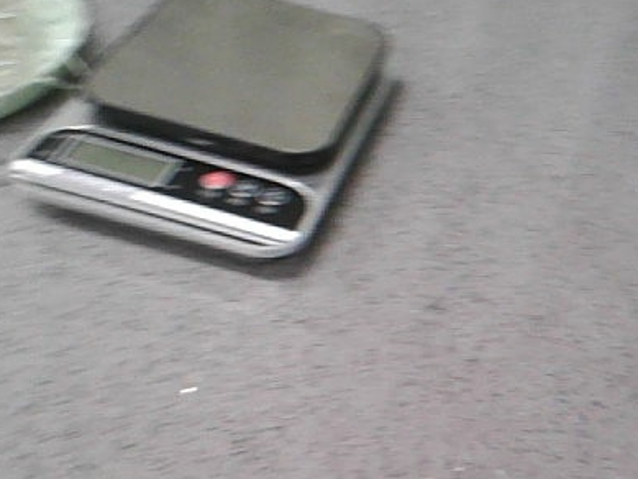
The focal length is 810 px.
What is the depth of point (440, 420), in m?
0.345
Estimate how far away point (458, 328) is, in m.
0.382
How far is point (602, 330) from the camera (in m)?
0.394
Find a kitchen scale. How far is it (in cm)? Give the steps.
Position in the image: (217, 128)
Opposite edges: (85, 80), (358, 153)
Span in pixels = √((358 − 85)² + (153 − 80)²) = 283 px
Physical span ≈ 14.5 cm
Depth = focal length × physical span / span in pixels = 810 × 14.5 / 283 = 41.5 cm
